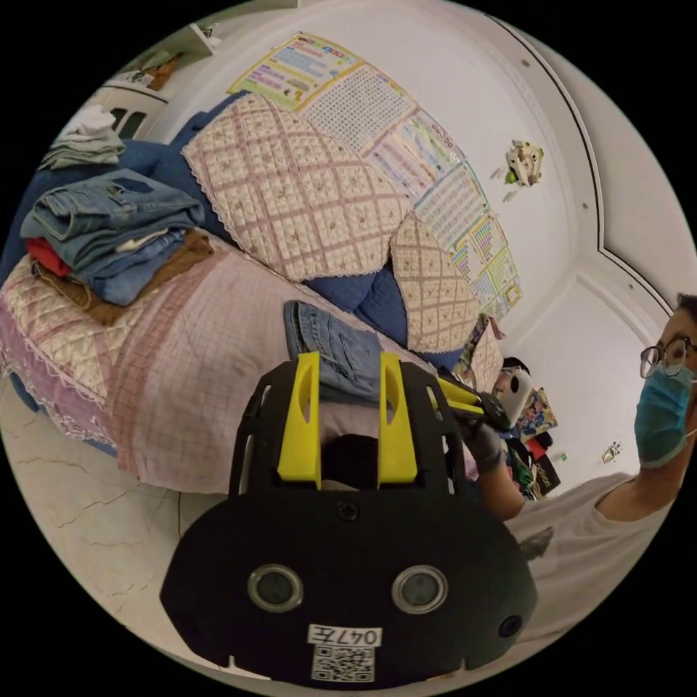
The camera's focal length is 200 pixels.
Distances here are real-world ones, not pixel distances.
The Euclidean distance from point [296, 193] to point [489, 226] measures 1724 mm.
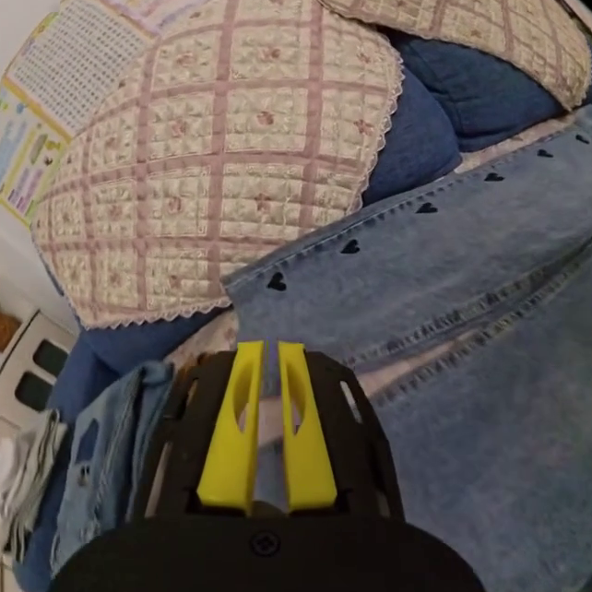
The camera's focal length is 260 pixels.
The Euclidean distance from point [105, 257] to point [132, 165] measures 236 mm.
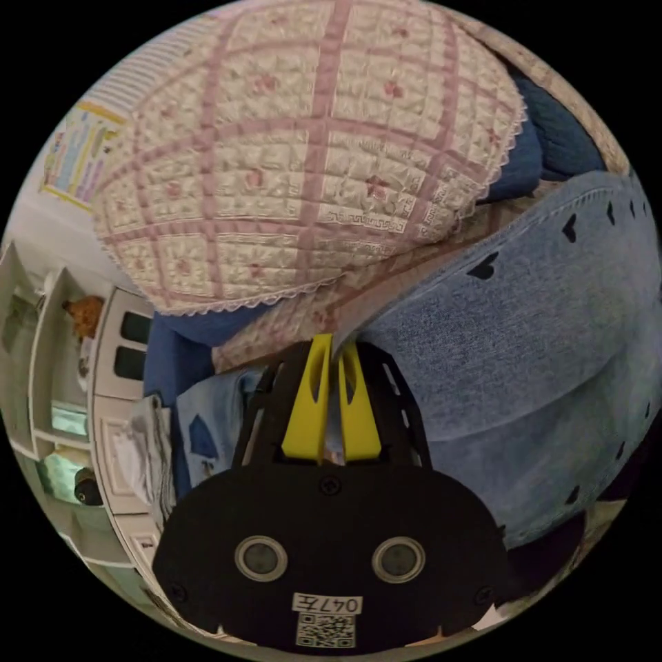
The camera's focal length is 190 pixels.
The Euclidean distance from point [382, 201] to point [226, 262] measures 297 mm.
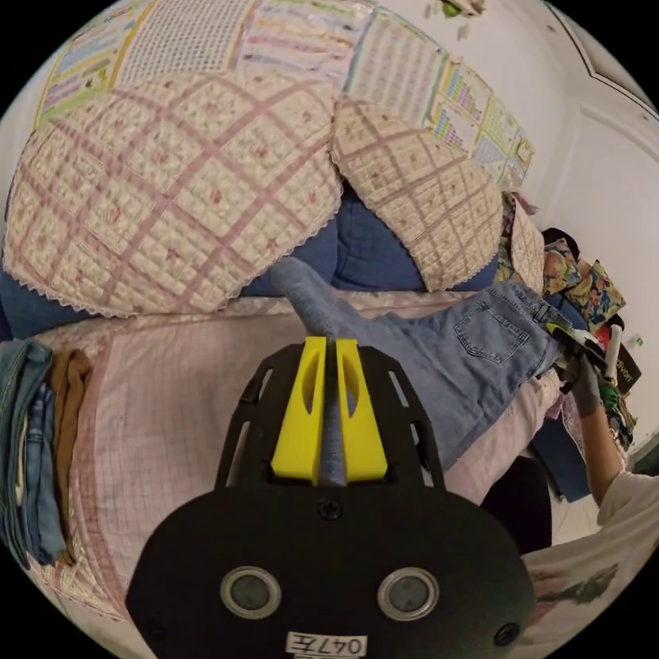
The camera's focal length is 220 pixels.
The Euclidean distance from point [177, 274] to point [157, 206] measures 165 mm.
